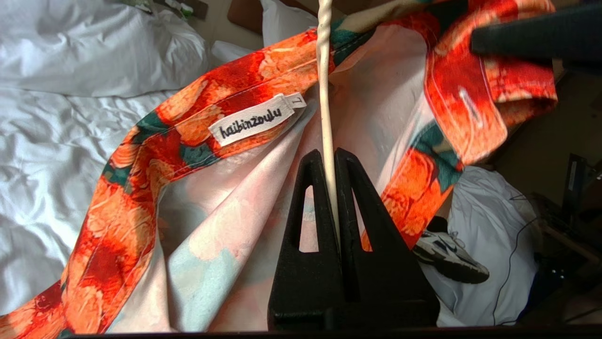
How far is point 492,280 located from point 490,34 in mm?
1175

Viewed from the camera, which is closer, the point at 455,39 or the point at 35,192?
the point at 455,39

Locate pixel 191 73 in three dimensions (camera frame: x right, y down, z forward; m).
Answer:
(-0.346, -0.319, 0.971)

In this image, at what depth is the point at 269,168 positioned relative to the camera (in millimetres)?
172

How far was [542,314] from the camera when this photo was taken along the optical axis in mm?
1103

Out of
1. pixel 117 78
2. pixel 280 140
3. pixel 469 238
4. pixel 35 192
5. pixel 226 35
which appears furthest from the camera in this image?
pixel 226 35

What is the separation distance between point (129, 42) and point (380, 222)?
2.748 feet

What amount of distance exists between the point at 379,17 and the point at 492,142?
0.08 metres

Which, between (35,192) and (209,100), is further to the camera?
(35,192)

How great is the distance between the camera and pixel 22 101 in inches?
22.36

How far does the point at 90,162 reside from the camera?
51.8 cm

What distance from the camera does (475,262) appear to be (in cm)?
100.7

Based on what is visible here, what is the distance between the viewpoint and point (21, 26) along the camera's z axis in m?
0.58

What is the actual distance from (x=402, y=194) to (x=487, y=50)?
0.245 ft

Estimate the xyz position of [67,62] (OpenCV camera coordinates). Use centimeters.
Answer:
(-47.8, -22.8, 62.4)

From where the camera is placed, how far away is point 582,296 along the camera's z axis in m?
1.06

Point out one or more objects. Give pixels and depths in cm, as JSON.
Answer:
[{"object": "sewn label", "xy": [254, 119], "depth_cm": 16.7}]

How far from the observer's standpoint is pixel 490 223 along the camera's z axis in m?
1.17
